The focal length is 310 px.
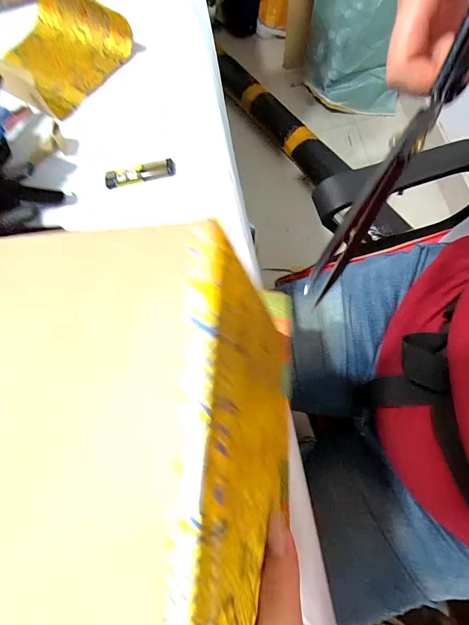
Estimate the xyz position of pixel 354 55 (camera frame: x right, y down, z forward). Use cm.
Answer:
(41.1, -85.7, 107.5)

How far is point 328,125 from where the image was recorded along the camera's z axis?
120.0cm

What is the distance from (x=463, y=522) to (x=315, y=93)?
138.3cm

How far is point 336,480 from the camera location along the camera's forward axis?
0.414 meters

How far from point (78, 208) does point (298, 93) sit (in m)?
1.239

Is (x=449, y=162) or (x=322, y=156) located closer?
(x=449, y=162)

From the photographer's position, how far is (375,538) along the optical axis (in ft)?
1.156

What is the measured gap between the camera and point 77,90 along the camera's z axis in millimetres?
457

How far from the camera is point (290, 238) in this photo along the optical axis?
3.654 ft

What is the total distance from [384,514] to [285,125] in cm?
125.9

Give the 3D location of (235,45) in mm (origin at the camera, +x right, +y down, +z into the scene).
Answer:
(15, -1267, 1564)

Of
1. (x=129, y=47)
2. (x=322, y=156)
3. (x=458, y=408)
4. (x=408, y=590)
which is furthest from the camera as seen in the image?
(x=322, y=156)

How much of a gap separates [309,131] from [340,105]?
20.6cm

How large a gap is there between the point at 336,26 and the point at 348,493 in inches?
53.33

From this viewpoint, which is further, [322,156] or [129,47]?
[322,156]

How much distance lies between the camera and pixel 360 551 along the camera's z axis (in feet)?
1.158

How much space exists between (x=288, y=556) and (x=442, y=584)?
0.331 m

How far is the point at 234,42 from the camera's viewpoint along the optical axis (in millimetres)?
1541

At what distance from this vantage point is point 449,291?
1.116ft

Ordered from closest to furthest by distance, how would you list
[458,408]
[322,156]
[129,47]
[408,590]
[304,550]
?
[304,550] < [458,408] < [408,590] < [129,47] < [322,156]

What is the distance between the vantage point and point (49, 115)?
44.7 centimetres

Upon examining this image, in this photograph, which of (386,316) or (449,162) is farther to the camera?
(449,162)

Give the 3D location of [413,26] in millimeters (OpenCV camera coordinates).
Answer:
(111, -174, 195)
